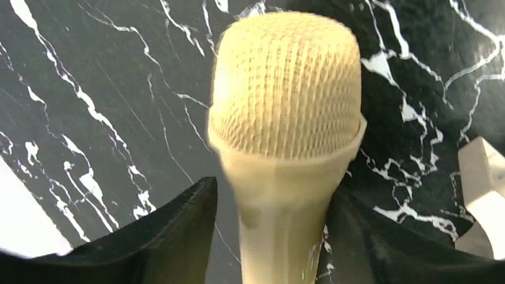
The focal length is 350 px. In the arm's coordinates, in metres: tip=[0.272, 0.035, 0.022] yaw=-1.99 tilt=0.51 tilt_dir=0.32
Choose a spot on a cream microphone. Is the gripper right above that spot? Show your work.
Cream microphone: pixel (285, 127)
Where the gripper would land: (270, 188)
Error right in the picture ≈ 0.016 m
Error up in the picture ≈ 0.045 m
Picture right, in the arm's axes = (cos(yaw), sin(yaw)) = (cos(-1.99), sin(-1.99)) = (-0.407, -0.913)
Picture up, in the arm's axes = (-sin(yaw), cos(yaw)) = (0.913, -0.407)
Move = error right × picture right + error up × picture up = 0.016 × (-0.407, -0.913) + 0.045 × (0.913, -0.407) = (0.035, -0.033) m
Goal = tip + move = (0.272, 0.035) + (0.035, -0.033) = (0.307, 0.002) m
Length of the move = √(0.035² + (-0.033)²) = 0.048 m
Lined up (within 0.02 m)? 0.048 ≥ 0.02, so no
